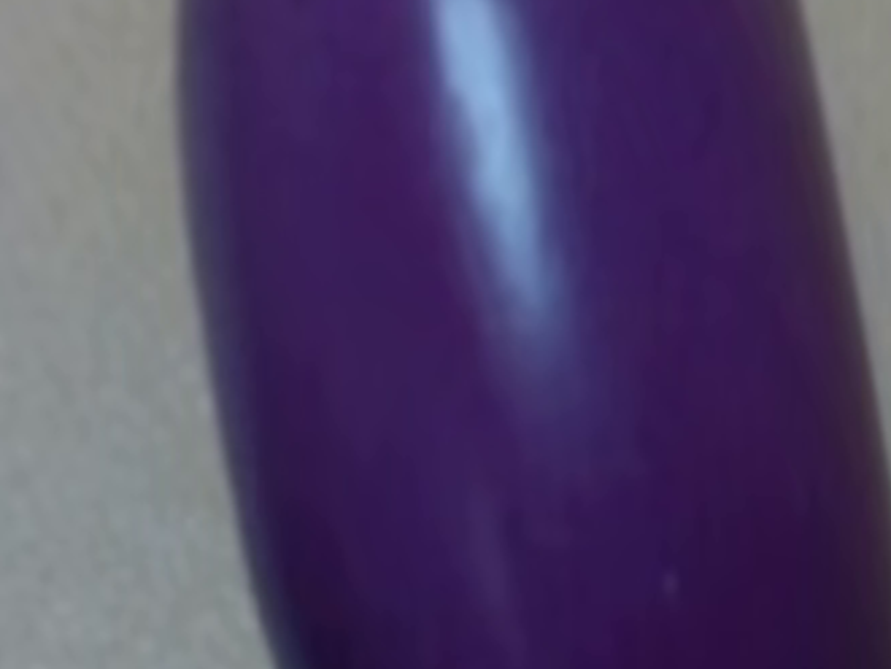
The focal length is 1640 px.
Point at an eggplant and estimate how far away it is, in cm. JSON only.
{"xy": [514, 219], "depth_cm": 10.5}
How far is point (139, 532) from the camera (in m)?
0.153
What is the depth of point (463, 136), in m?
0.105
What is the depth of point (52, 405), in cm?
15.3
